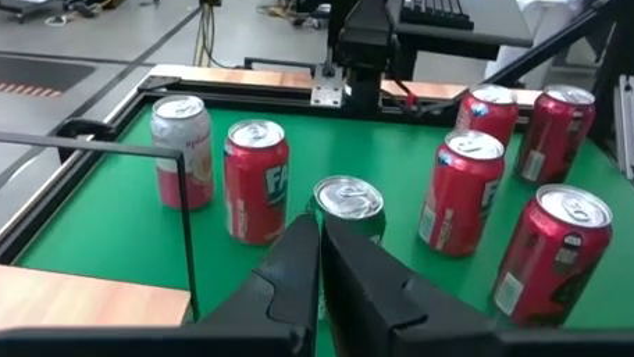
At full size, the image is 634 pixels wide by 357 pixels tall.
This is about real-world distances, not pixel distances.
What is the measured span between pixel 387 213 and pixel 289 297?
48.4 centimetres

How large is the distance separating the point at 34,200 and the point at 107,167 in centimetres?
10.6

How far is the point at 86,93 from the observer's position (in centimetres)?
253.9

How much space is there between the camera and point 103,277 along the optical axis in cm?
42.6

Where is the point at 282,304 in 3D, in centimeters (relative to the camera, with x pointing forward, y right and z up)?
(6.4, -0.5, -1.8)

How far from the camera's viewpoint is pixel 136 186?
1.783 ft

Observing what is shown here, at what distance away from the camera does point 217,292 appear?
0.425 m

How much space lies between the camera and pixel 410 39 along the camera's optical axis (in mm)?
968

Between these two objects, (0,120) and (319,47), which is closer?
(0,120)

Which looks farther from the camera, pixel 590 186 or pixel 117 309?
pixel 590 186

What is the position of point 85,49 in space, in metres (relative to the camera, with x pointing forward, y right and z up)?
(3.091, -1.683, 0.939)

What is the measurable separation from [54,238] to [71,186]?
0.089 metres

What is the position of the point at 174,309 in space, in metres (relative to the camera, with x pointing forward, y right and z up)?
(0.348, -0.112, -0.102)

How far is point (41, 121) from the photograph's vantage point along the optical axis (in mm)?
2251

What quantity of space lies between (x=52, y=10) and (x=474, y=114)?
13.974ft

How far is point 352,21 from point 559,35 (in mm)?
301

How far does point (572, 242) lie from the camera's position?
14.16 inches

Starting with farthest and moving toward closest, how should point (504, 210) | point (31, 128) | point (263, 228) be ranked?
point (31, 128), point (504, 210), point (263, 228)

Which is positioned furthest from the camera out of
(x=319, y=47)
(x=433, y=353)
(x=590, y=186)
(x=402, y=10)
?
(x=319, y=47)

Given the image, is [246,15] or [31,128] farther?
[246,15]

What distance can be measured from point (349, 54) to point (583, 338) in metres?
0.656

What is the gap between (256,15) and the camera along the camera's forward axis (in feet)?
12.239

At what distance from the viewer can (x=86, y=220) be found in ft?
1.604
